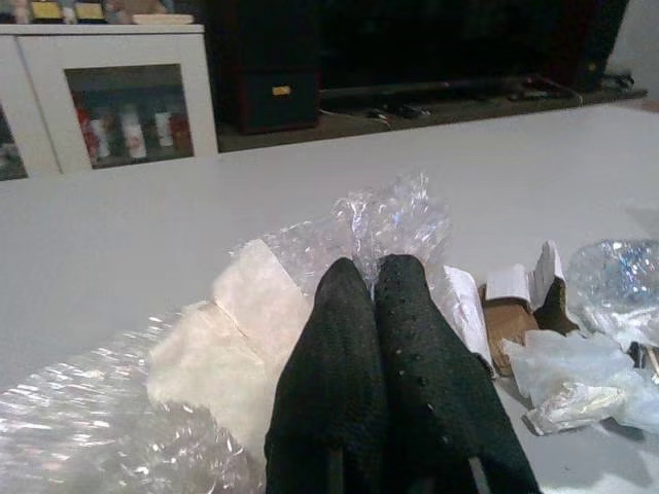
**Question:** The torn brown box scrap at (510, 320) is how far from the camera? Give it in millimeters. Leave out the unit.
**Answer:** 262

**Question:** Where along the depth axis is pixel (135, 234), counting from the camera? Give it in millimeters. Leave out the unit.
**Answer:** 408

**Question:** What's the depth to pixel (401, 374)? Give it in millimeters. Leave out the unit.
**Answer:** 63

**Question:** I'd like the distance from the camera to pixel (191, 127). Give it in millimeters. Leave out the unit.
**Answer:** 993

